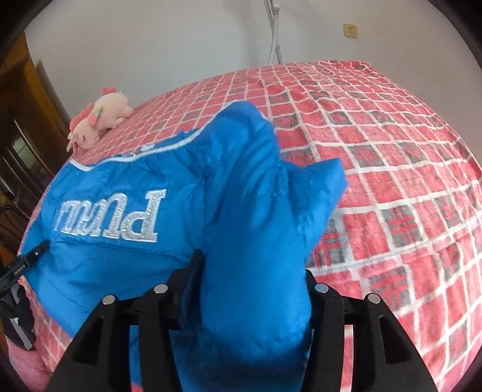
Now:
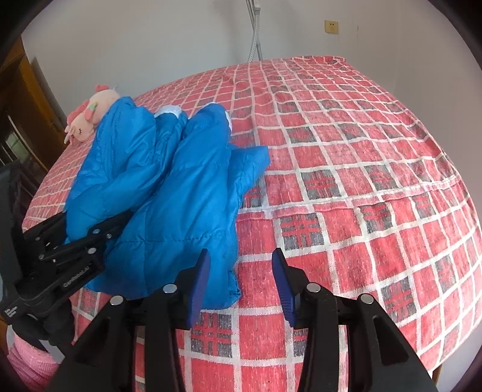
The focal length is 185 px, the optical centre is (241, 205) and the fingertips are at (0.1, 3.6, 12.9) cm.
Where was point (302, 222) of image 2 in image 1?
[391, 281]
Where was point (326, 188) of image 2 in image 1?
[409, 231]
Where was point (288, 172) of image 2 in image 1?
[367, 209]
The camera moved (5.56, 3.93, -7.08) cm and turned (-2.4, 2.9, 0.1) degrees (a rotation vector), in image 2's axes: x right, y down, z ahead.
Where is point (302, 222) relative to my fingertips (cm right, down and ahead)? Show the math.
Same point in image 1: (391, 281)
Lens distortion: too large to triangulate
Depth: about 18.4 cm
Right of the camera: about 6.3 cm
Down from the camera: about 1.8 cm
From the fingertips = (right, down, depth) - fingertips = (6.3, 1.8, 18.4) - (0.1, 3.6, 12.9) = (6.2, -1.8, 5.5) cm
If I closed now, would that point be between the fingertips? no
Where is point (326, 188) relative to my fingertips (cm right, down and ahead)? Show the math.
Same point in image 1: (409, 231)
Lens distortion: too large to triangulate
Depth: about 20.2 cm
Right of the camera: about 10.0 cm
Down from the camera: about -1.9 cm
From the fingertips = (right, down, depth) - fingertips = (10.0, -1.9, 20.2) - (0.1, 3.6, 12.9) = (9.9, -5.5, 7.3) cm
If I closed now, would that point be between the fingertips? no
